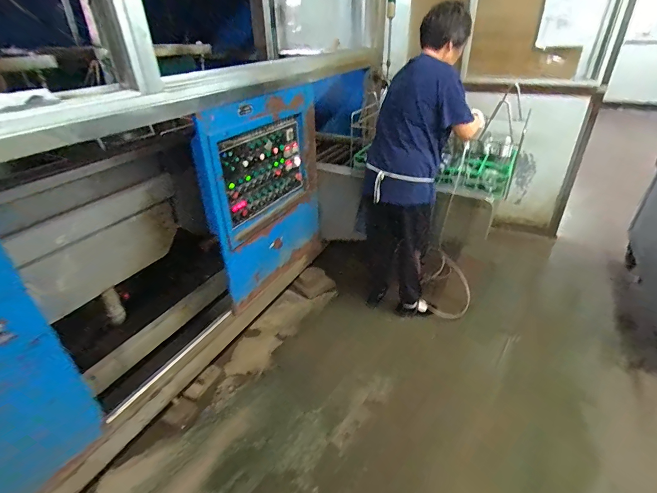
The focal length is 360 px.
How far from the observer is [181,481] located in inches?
53.25

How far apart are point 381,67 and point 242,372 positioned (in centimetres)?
201.8

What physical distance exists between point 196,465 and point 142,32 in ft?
4.95

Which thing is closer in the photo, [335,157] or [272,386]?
[272,386]

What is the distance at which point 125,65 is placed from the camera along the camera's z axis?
0.97 meters

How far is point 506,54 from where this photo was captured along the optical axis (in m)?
2.29

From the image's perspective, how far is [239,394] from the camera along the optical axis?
1656 mm

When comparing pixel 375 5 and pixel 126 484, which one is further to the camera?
pixel 375 5

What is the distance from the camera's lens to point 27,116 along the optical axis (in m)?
0.84

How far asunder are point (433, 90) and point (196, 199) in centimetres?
114.9

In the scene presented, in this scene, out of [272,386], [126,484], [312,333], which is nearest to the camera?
[126,484]

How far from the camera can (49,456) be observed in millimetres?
1116

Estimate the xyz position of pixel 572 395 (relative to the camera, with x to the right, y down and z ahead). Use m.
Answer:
(1.028, 0.630, 1.507)

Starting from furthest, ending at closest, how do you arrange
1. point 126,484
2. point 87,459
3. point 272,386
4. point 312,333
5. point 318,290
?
point 318,290 → point 312,333 → point 272,386 → point 126,484 → point 87,459

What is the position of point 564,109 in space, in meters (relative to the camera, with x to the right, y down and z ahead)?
(1.464, -0.850, 2.213)

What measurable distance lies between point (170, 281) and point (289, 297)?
0.69 metres

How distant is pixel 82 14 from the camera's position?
175.1 centimetres

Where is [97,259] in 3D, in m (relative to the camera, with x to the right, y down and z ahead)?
(-0.873, 0.050, 1.350)

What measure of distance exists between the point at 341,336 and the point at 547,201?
1.75 metres

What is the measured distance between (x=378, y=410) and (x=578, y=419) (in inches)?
31.61

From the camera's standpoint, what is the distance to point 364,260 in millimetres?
2070

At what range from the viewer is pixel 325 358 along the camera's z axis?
71.89 inches

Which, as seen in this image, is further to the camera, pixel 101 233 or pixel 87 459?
pixel 101 233
